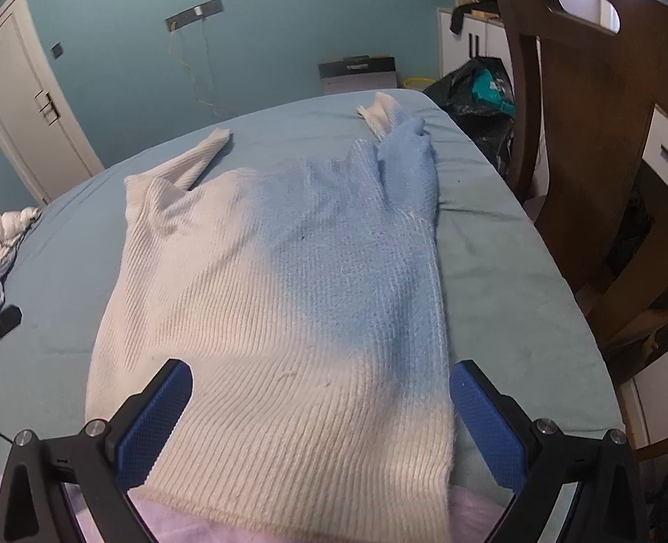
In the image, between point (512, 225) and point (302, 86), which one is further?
point (302, 86)

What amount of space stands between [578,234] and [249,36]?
1.846 m

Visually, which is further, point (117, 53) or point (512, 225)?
point (117, 53)

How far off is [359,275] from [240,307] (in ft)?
0.557

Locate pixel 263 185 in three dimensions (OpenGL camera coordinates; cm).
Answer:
(-14.1, 17.5, -59.2)

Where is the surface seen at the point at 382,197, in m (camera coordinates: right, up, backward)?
(0.080, 0.120, -0.481)

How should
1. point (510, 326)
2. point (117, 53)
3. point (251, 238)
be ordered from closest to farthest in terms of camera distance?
point (510, 326) → point (251, 238) → point (117, 53)

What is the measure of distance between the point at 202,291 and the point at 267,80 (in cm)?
167.9

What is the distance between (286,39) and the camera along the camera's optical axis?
4.562 ft

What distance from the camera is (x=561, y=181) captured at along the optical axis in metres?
0.403

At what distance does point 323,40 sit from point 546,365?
1.899 metres

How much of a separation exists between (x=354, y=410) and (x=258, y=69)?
6.278 ft

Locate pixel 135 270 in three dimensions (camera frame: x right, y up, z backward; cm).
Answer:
(-36.1, 0.3, -46.9)

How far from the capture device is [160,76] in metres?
1.384

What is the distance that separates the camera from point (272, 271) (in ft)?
1.453

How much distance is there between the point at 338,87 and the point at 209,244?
1.521m

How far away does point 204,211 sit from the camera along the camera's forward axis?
22.21 inches

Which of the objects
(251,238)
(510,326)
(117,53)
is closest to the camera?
(510,326)

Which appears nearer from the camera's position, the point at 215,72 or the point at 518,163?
the point at 518,163

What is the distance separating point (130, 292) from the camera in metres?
0.444

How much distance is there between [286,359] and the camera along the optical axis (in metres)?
0.338

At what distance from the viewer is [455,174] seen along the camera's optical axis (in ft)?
1.799

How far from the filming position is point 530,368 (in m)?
0.310
